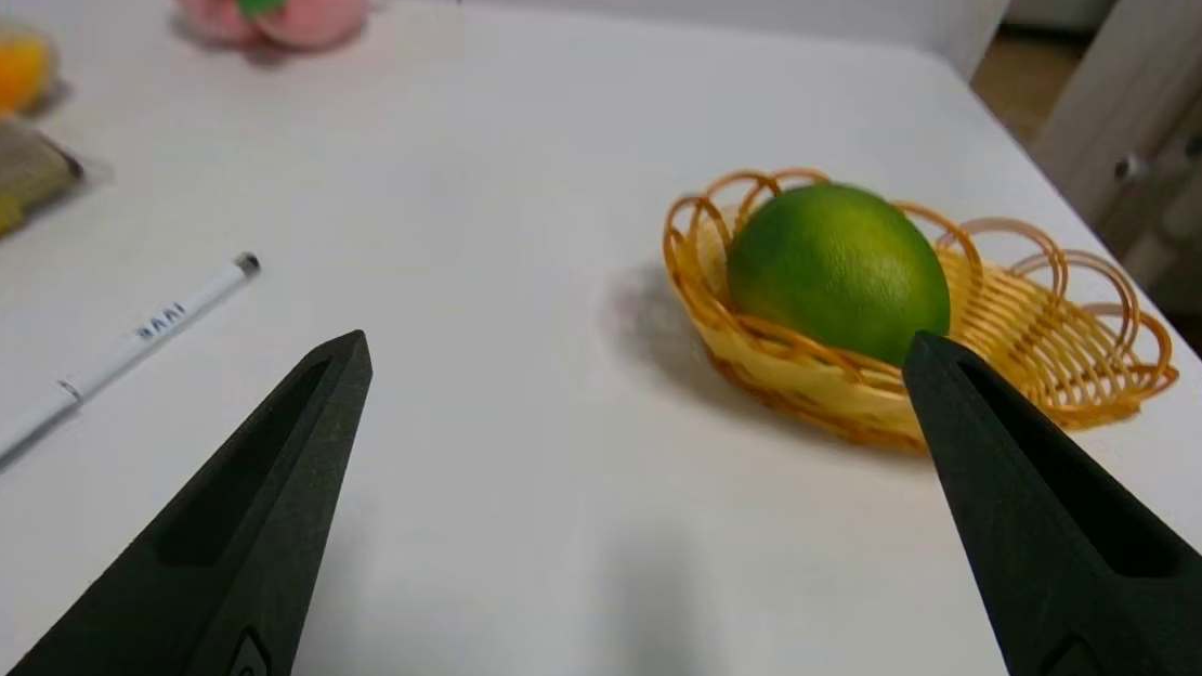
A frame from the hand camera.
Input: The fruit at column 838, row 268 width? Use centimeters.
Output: 5.6 cm
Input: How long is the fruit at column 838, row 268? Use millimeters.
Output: 79 mm
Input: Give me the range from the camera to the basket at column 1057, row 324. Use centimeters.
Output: 24.8 cm
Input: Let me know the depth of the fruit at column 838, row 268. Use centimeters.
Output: 23.3 cm
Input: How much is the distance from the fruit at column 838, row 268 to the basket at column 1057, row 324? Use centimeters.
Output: 8.7 cm
